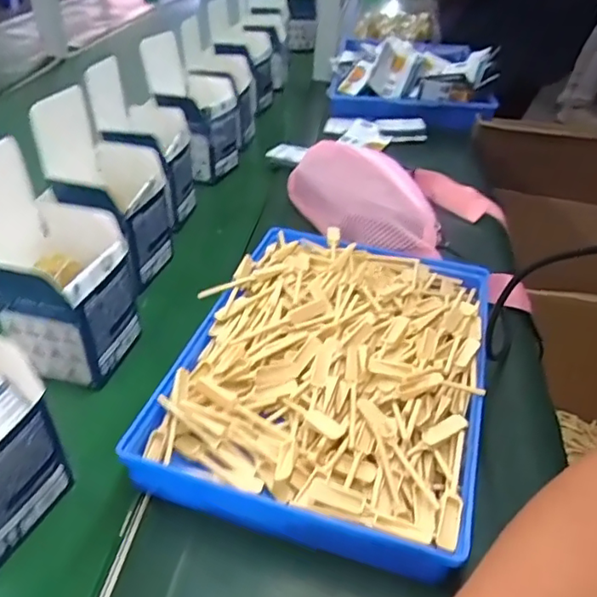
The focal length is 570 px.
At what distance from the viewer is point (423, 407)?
0.413 meters

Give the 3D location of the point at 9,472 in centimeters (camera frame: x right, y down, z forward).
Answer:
(-17.5, 10.6, 34.4)

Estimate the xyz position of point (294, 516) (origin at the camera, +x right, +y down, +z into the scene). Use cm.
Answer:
(-0.2, 13.6, 35.2)

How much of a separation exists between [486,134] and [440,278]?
1.449 feet

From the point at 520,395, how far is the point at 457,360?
5.6 cm

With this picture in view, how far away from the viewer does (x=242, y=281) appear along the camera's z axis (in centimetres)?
52.8

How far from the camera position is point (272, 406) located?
0.439m

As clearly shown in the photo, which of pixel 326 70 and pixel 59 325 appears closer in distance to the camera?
pixel 59 325

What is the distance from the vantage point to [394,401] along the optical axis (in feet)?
1.375

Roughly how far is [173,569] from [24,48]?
3.829ft

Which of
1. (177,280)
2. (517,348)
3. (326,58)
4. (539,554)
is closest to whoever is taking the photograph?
(539,554)

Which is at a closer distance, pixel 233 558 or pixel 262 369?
pixel 233 558

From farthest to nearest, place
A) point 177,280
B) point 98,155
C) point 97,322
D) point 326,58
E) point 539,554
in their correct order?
point 326,58
point 177,280
point 98,155
point 97,322
point 539,554

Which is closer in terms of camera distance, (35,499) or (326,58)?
(35,499)

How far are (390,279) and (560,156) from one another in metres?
0.531

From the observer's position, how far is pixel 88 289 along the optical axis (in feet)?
1.440

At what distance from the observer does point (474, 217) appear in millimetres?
747

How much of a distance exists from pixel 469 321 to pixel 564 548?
224 millimetres

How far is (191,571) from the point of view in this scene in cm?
35.2

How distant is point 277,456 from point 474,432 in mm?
142

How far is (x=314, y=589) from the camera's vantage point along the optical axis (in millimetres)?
350

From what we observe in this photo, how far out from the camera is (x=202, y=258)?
0.824m

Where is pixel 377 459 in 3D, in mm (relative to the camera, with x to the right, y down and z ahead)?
(54, 110, 385)
